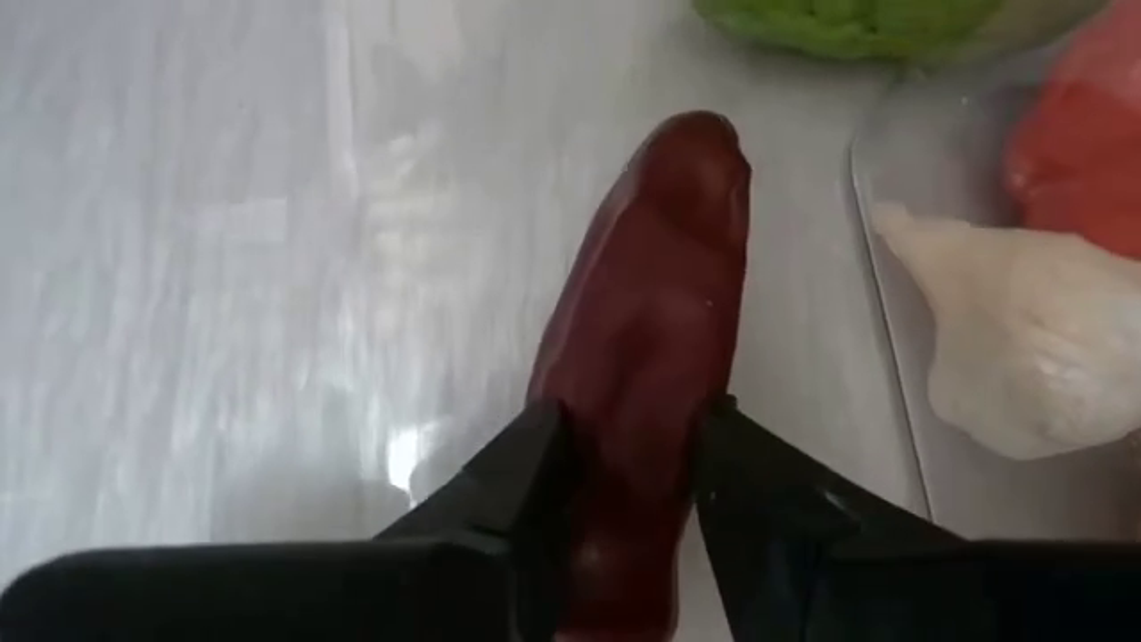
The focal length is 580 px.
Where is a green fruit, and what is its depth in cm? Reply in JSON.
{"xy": [901, 29], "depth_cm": 14.0}
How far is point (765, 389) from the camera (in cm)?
13.8
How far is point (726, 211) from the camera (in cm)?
10.3
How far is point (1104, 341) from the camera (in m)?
0.109
